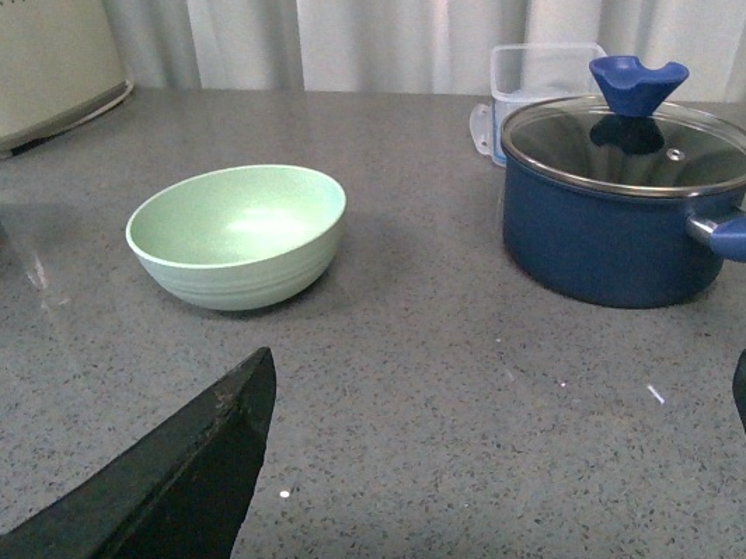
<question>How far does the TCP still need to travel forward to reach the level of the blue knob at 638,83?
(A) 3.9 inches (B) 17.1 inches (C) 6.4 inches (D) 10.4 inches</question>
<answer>(D)</answer>
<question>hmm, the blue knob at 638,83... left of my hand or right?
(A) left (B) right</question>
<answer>(B)</answer>
